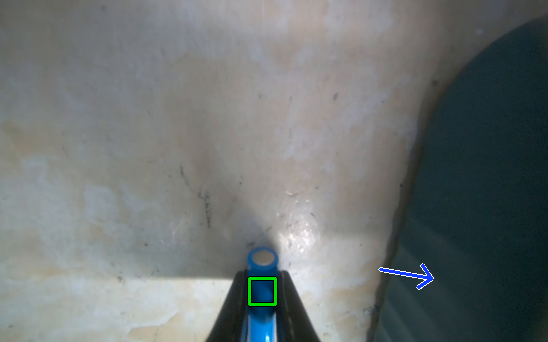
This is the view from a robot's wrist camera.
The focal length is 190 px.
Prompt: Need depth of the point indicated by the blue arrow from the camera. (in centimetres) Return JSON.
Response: {"answer_cm": 7.8}

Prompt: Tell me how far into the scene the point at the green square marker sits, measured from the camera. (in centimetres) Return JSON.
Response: {"answer_cm": 8.2}

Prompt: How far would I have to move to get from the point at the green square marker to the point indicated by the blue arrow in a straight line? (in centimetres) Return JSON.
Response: {"answer_cm": 7.0}

